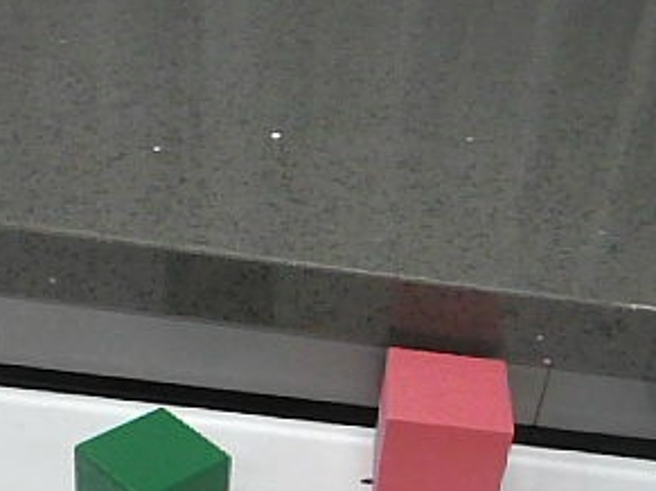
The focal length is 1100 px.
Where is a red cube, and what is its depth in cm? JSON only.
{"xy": [447, 422], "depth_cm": 50.3}
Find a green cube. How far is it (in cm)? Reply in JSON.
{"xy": [152, 480], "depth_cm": 46.3}
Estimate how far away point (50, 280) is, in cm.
54.9
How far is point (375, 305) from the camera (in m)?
0.55
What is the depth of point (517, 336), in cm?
55.9
